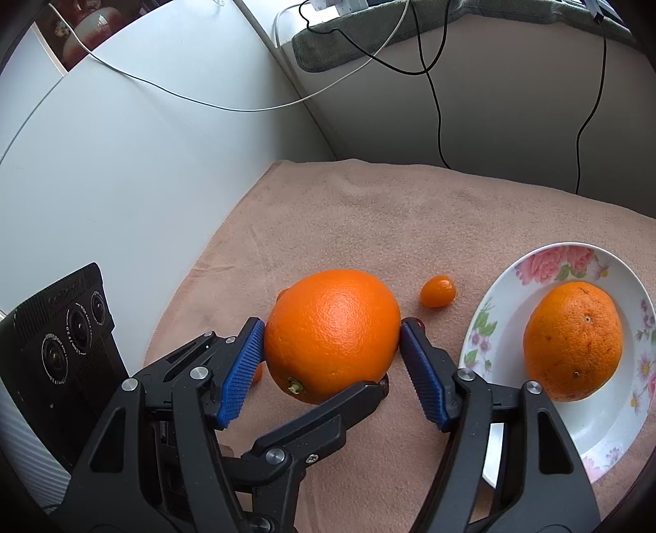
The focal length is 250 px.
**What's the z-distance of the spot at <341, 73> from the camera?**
approx. 33.8 centimetres

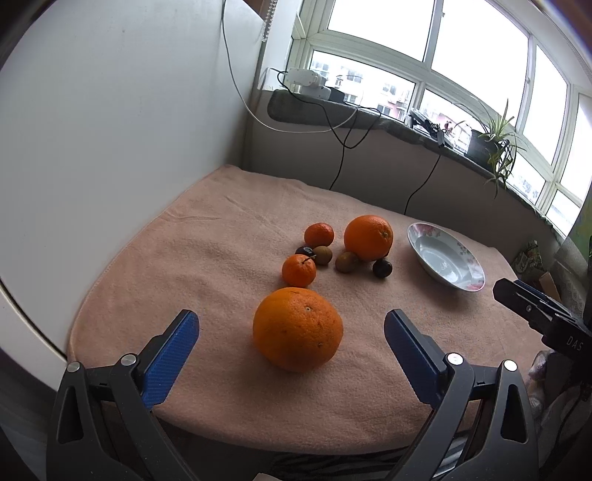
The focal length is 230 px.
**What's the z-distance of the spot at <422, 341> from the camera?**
approx. 7.6 centimetres

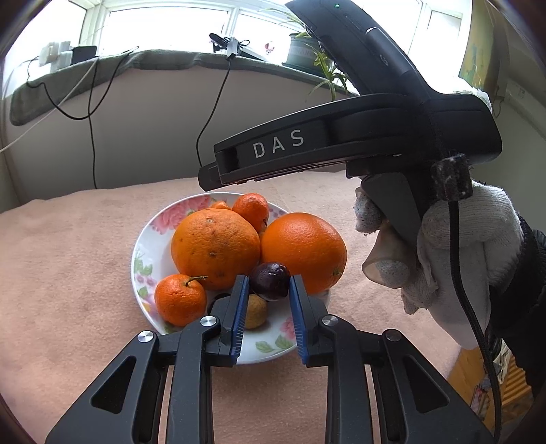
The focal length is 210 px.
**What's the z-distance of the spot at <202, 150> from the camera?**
approx. 40.1 centimetres

